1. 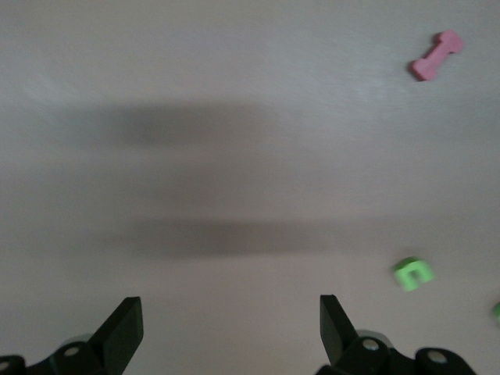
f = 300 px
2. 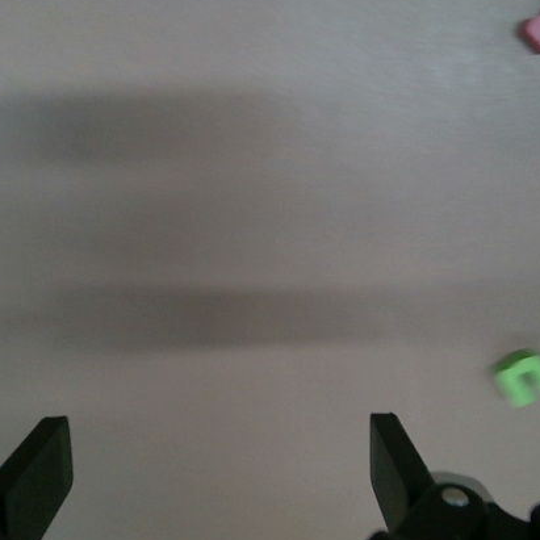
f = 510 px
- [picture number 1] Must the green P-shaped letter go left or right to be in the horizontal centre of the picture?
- left
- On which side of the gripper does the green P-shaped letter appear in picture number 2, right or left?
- right
